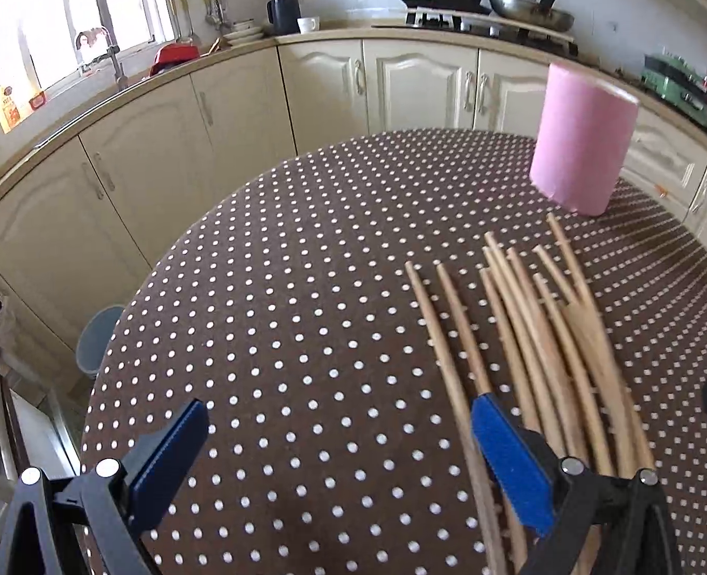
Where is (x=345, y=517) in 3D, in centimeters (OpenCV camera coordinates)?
(-0.2, 9.0, 10.3)

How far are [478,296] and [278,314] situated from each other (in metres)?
0.11

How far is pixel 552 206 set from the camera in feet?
0.74

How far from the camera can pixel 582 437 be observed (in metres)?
0.11

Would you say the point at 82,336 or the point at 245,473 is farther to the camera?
the point at 82,336

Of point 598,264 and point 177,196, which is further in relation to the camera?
point 177,196

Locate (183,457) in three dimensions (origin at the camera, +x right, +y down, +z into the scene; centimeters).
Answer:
(-5.5, 5.5, 8.2)

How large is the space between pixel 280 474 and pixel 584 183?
289mm

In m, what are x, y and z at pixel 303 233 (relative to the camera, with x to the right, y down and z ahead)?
(-0.034, -0.037, 0.216)

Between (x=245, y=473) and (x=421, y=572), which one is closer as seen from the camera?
(x=421, y=572)

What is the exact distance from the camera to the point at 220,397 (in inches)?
5.53

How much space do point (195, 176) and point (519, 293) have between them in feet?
3.83

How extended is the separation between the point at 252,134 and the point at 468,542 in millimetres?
1385

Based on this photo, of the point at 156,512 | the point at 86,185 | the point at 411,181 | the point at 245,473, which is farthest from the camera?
the point at 86,185

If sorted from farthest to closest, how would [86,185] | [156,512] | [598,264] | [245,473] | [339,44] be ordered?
[339,44]
[86,185]
[598,264]
[245,473]
[156,512]

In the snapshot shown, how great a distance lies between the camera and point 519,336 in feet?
0.49

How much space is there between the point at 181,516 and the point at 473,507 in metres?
0.13

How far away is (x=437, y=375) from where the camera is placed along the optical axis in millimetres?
143

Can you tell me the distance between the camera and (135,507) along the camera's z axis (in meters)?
0.05

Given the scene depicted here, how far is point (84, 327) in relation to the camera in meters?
0.81

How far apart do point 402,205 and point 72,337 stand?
3.770 ft

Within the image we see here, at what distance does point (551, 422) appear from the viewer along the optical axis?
0.384 ft

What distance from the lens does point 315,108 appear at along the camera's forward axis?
1.21m
